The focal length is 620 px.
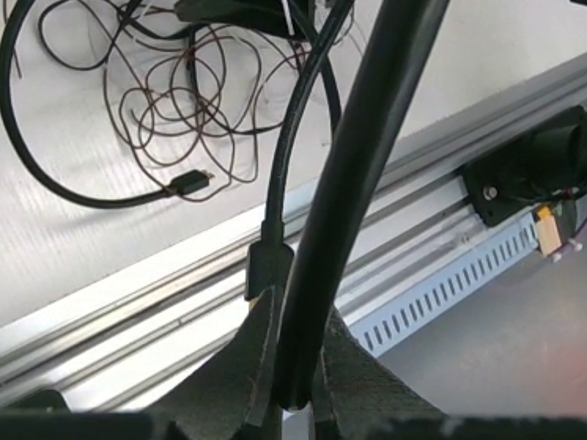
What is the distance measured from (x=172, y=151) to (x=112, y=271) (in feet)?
0.325

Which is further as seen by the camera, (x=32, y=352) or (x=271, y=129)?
(x=271, y=129)

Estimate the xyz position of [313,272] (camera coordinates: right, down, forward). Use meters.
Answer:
(0.003, 0.008, 0.090)

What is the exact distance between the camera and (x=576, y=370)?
67.7 cm

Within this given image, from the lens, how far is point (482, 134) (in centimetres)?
62.3

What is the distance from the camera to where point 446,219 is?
0.594m

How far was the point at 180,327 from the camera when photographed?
0.464 m

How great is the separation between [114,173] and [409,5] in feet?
1.309

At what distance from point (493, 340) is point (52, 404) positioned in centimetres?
41.8

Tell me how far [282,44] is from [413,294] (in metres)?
0.252

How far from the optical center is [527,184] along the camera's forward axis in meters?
0.615

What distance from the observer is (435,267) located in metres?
0.584

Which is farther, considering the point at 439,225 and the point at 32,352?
the point at 439,225

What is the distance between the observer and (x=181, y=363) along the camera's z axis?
46.2 centimetres

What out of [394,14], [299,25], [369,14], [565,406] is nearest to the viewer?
[394,14]

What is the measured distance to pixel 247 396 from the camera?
0.081 meters

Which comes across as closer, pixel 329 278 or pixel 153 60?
pixel 329 278

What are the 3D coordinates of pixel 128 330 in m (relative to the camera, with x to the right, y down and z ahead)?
(-0.119, 0.080, 0.445)

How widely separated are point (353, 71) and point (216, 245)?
20.2 centimetres

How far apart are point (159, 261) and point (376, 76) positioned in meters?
0.400

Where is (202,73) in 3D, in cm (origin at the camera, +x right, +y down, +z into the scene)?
(-7.1, -11.4, 48.1)

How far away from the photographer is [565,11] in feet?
2.285

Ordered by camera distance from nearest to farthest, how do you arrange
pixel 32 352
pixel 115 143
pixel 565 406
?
pixel 32 352 → pixel 115 143 → pixel 565 406
